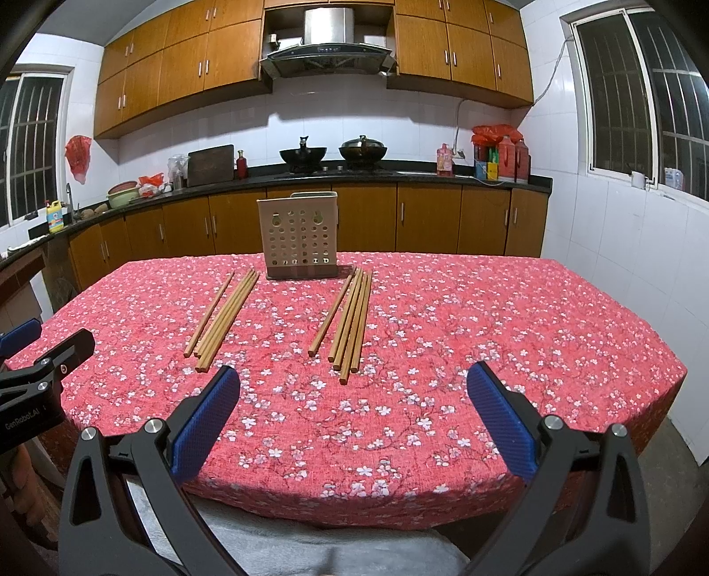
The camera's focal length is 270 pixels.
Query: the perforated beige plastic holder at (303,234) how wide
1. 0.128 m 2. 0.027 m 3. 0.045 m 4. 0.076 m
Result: 1.
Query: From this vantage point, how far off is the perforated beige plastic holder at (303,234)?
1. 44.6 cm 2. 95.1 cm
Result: 1.
